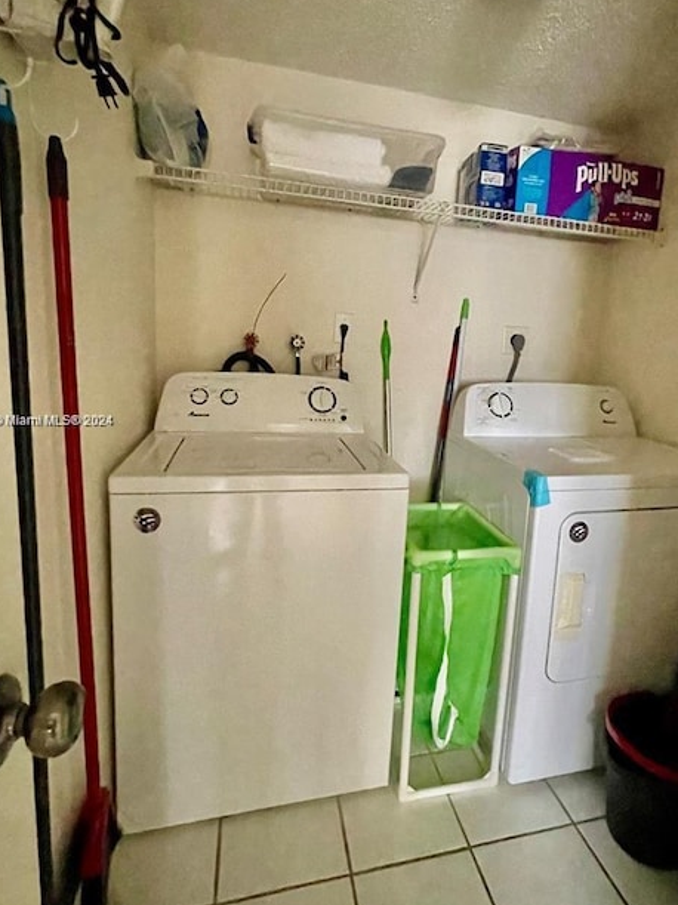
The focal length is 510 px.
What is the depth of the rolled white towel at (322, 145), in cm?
149.3
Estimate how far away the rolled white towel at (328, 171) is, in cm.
150.9
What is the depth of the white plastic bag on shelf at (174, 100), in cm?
145.4
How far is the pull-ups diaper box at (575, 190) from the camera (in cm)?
177.9
